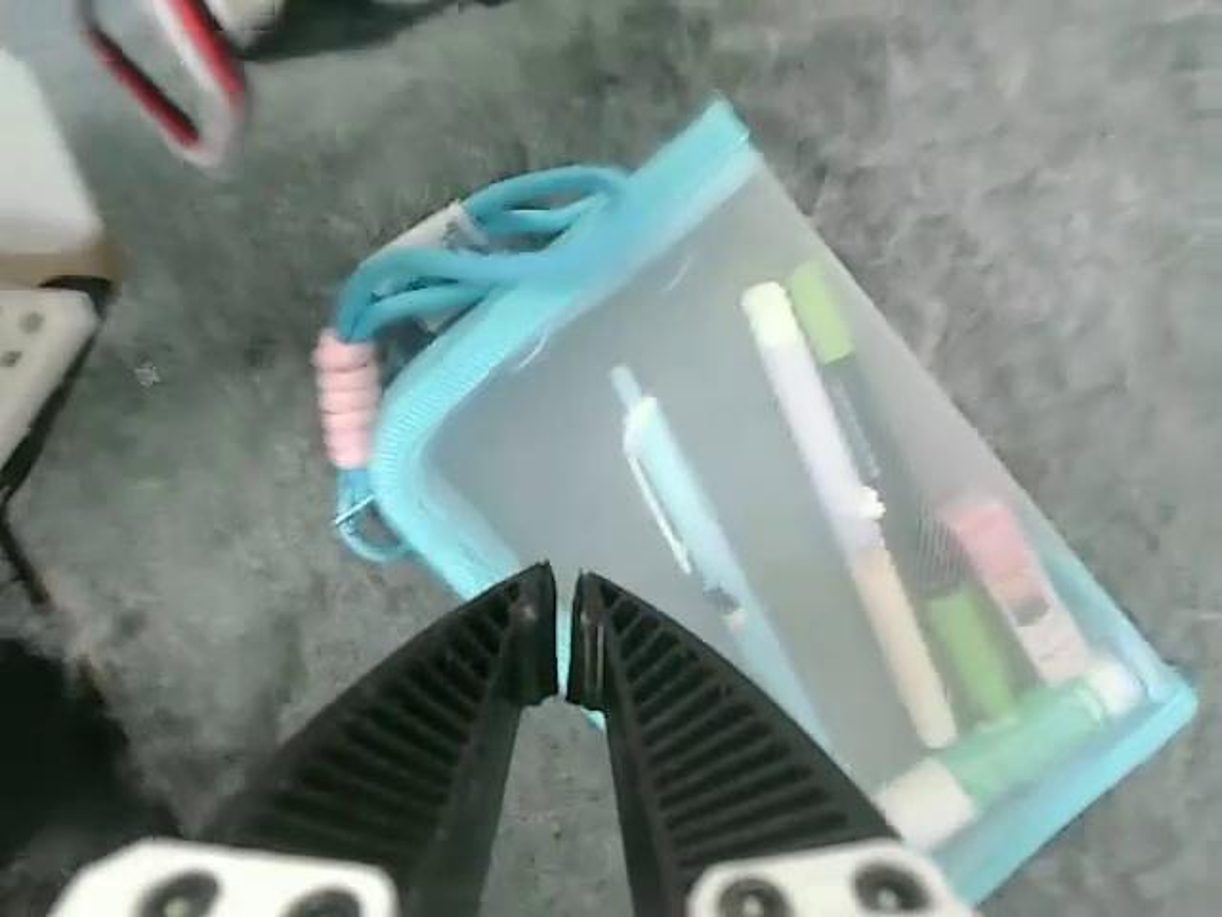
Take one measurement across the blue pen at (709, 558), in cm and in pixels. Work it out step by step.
Actual size ≈ 1.4 cm
Endpoints: (685, 572), (730, 548)
Size in pixels = √((730 − 685)² + (572 − 548)²) = 51 px
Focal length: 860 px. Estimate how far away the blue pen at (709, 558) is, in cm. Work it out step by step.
Distance = focal length × actual size ÷ size in pixels = 860 × 1.4 ÷ 51 = 23.6 cm
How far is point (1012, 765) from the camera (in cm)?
25.0
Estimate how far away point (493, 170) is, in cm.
22.3
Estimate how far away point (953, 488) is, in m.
0.250
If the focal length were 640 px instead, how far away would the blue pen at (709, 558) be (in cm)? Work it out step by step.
Distance = focal length × actual size ÷ size in pixels = 640 × 1.4 ÷ 51 = 17.6 cm
